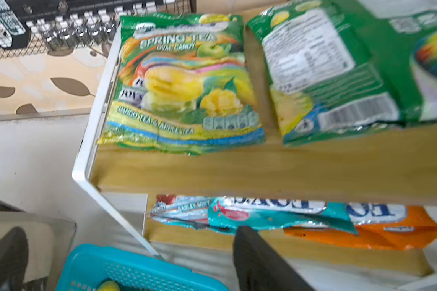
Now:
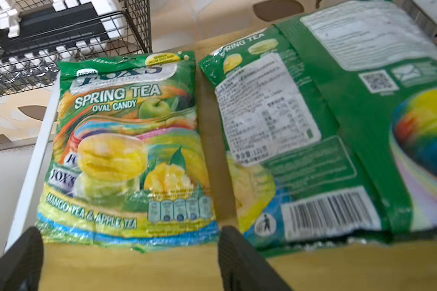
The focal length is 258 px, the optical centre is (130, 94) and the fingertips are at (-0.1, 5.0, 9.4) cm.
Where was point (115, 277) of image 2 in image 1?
[169, 172]
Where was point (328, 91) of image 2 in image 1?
[363, 33]
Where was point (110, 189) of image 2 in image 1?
[171, 107]
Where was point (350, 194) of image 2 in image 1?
[376, 98]
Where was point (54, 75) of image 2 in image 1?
[106, 34]
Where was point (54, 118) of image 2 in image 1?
[117, 59]
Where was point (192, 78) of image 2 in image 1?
[240, 33]
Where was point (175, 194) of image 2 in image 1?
[227, 112]
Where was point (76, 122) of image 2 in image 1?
[142, 57]
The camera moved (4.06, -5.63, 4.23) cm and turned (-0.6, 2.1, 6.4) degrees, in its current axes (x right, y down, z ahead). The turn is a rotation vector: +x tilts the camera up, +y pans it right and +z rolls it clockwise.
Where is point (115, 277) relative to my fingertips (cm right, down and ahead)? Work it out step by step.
In image 1: (169, 172)
Lens distortion: small
With the camera's turn undone = (169, 172) rotated by (0.6, -2.1, -6.4) degrees = (168, 164)
Parallax in y = 164 − 277 = -113 px
Pixels from centre = 164 − 94 = 70 px
Depth = (focal length × move down − pixels from centre × move ahead) / parallax = (258 × (-5.63) − 70 × 4.23) / (-113) = (-1452.54 − 296.1) / (-113) = -1748.64 / (-113) = 15.5 cm
Right of the camera ≈ -0.9 cm
Down from the camera ≈ 10.3 cm
Offset = (right, down, depth) − fingertips = (-0.9, 10.3, 15.5) − (-0.1, 5.0, 9.4) = (-0.8, 5.3, 6.1) cm
Between the fingers? no
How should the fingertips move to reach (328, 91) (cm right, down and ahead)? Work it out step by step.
In image 1: (363, 33)
Lens distortion: small
With the camera's turn undone = (363, 33) rotated by (0.6, -2.1, -6.4) degrees = (339, 8)
Parallax in y = 8 − 91 = -83 px
Pixels from centre = 8 − 94 = -86 px
Depth = (focal length × move down − pixels from centre × move ahead) / parallax = (258 × (-5.63) − (-86) × 4.23) / (-83) = (-1452.54 − (-363.78)) / (-83) = -1088.76 / (-83) = 13.1 cm
Right of the camera = (x − centre x) × depth / focal length = (328 − 130) × 13.1 / 258 = 10.1 cm
Down from the camera = (y − centre y) × depth / focal length = (91 − 94) × 13.1 / 258 = -0.2 cm
Offset = (right, down, depth) − fingertips = (10.1, -0.2, 13.1) − (-0.1, 5.0, 9.4) = (10.2, -5.2, 3.7) cm
Between the fingers? no
